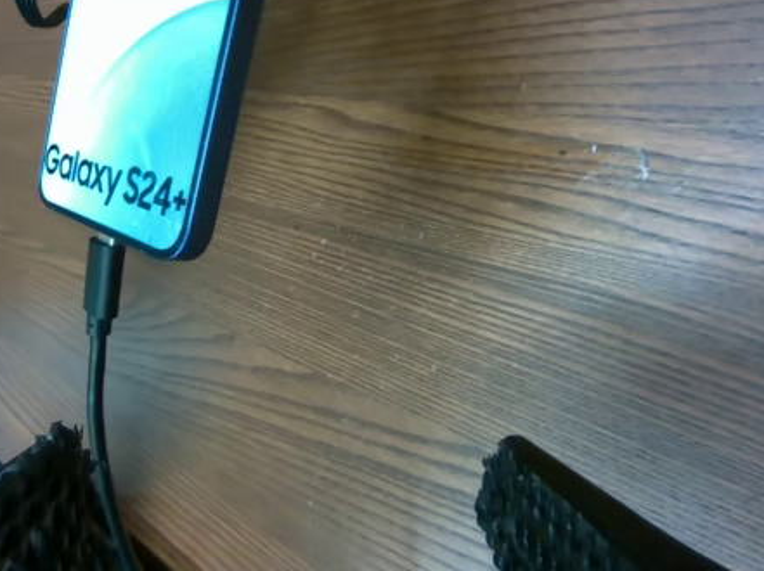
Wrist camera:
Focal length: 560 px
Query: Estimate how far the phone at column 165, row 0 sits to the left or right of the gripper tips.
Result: 3.2 centimetres to the left
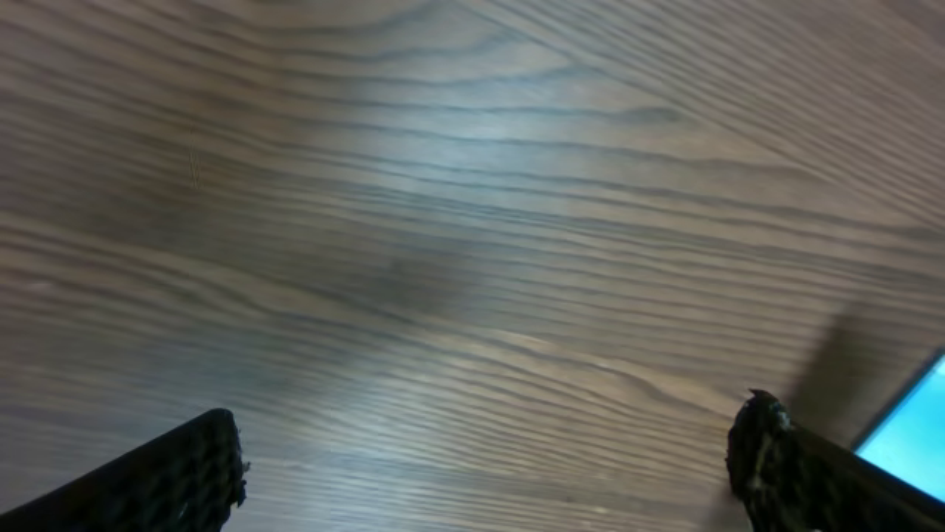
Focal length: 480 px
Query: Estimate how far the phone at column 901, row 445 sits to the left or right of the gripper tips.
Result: 27.0 centimetres to the right
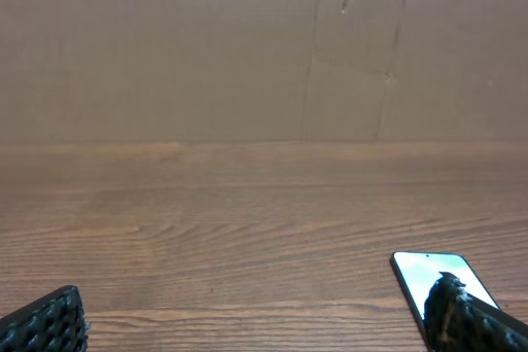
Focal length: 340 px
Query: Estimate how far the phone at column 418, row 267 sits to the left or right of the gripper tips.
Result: 17.1 centimetres to the right
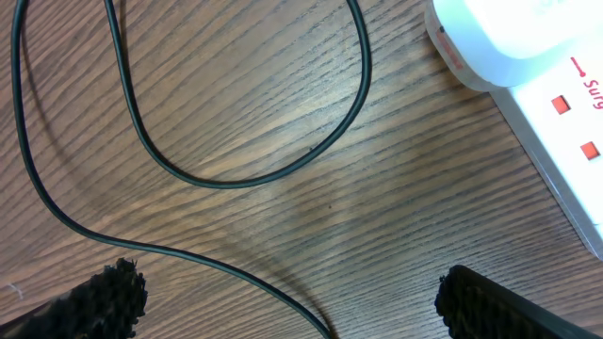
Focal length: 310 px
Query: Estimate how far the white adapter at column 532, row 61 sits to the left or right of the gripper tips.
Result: 7.4 centimetres to the right
